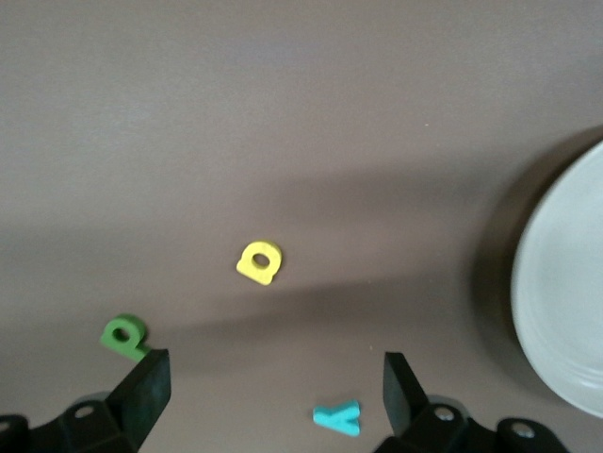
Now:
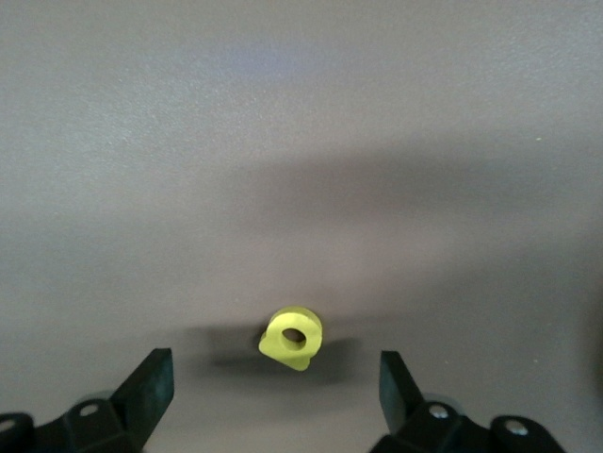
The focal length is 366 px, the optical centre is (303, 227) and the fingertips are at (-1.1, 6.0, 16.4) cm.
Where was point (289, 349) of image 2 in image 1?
[257, 269]
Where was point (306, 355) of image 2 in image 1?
[269, 273]
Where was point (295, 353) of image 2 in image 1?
[262, 272]
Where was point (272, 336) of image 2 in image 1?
[246, 259]
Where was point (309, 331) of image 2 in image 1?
[272, 256]
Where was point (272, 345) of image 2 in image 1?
[246, 266]
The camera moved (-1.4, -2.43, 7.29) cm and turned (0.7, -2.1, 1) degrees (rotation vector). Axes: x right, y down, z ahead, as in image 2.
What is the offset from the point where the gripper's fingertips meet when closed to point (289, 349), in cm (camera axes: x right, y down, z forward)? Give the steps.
In image 1: (257, 269)
Lens distortion: small
Without the rotation = (257, 269) rotated by (-0.7, 2.1, -1) degrees = (271, 274)
Parallax in y = 274 − 349 = -75 px
Pixels from centre = 274 − 227 = 47 px
Depth = (focal length × move down − pixels from centre × move ahead) ÷ parallax = (366 × (-2.43) − 47 × 7.29) ÷ (-75) = (-889.38 − 342.63) ÷ (-75) = -1232.01 ÷ (-75) = 16.4 cm
Right of the camera = (x − centre x) × depth ÷ focal length = (289 − 303) × 16.4 ÷ 366 = -0.6 cm
Down from the camera = (y − centre y) × depth ÷ focal length = (349 − 227) × 16.4 ÷ 366 = 5.5 cm
Offset = (right, down, depth) − fingertips = (-0.6, 5.5, 16.4) − (-1.1, 6.0, 16.4) = (0.5, -0.5, 0.0) cm
If I closed now, would that point be between the fingertips? yes
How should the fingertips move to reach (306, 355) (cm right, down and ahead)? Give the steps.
In image 1: (269, 273)
Lens distortion: small
Without the rotation = (269, 273) rotated by (-0.7, 2.1, -1) degrees = (283, 278)
Parallax in y = 278 − 355 = -77 px
Pixels from centre = 278 − 227 = 51 px
Depth = (focal length × move down − pixels from centre × move ahead) ÷ parallax = (366 × (-2.43) − 51 × 7.29) ÷ (-77) = (-889.38 − 371.79) ÷ (-77) = -1261.17 ÷ (-77) = 16.4 cm
Right of the camera = (x − centre x) × depth ÷ focal length = (306 − 303) × 16.4 ÷ 366 = 0.1 cm
Down from the camera = (y − centre y) × depth ÷ focal length = (355 − 227) × 16.4 ÷ 366 = 5.7 cm
Offset = (right, down, depth) − fingertips = (0.1, 5.7, 16.4) − (-1.1, 6.0, 16.4) = (1.2, -0.3, 0.0) cm
If I closed now, would that point be between the fingertips? yes
